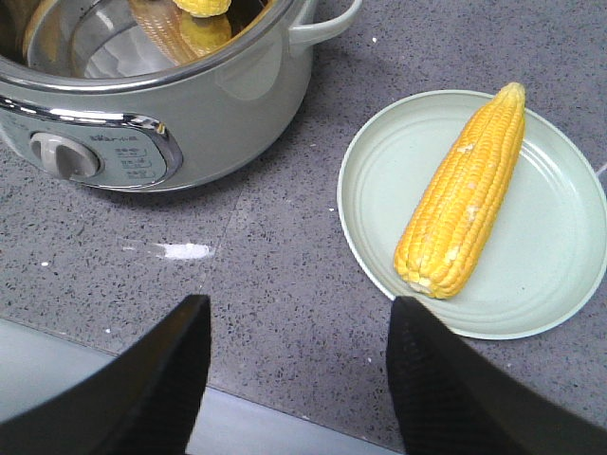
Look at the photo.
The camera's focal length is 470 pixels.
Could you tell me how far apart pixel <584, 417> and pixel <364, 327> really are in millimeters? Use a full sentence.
In the real scene, pixel <584, 417> and pixel <364, 327> are separated by 156 millimetres, point to point.
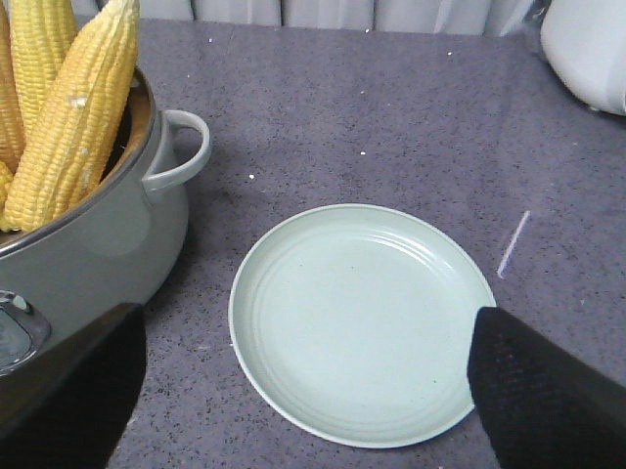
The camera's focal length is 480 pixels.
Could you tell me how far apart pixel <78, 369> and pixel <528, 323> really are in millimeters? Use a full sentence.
In the real scene, pixel <78, 369> and pixel <528, 323> are separated by 372 millimetres, point to point.
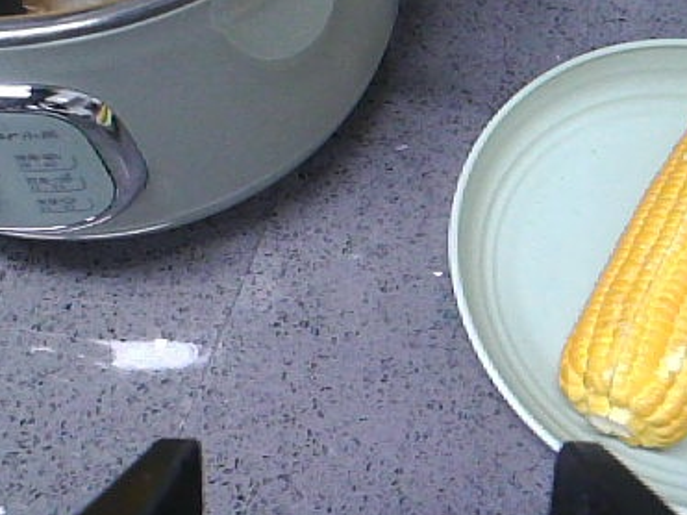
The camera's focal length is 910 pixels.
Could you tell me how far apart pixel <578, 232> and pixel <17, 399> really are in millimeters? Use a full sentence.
In the real scene, pixel <578, 232> and pixel <17, 399> are separated by 227 millimetres, point to point.
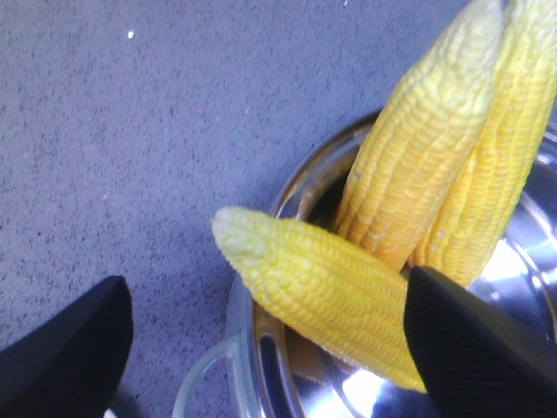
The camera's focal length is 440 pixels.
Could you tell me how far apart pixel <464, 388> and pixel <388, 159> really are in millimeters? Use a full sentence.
In the real scene, pixel <464, 388> and pixel <388, 159> are separated by 120 millimetres, point to point.
